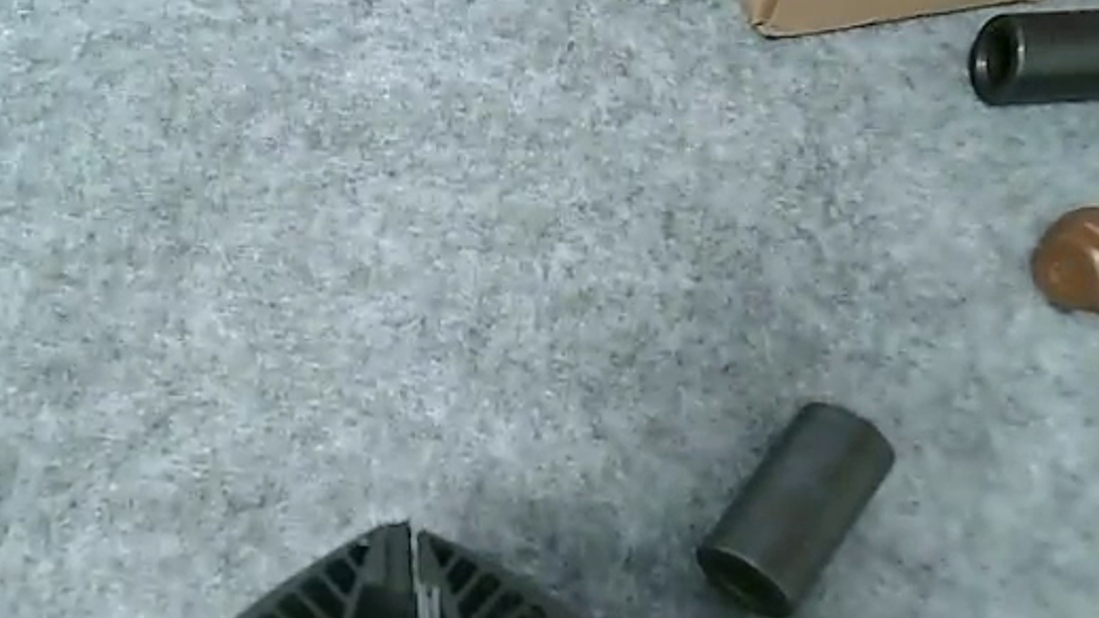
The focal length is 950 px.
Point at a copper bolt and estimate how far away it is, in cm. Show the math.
Location: (1093, 261)
Edges: (1091, 208), (1091, 312)
Apparent span = 312 - 208 = 104 px
Physical span ≈ 1.9 cm
Depth = focal length · physical span / apparent span = 950 · 1.9 / 104 = 17.4 cm
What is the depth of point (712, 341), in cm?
18.4
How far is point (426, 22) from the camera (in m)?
0.213
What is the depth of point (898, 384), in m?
0.182
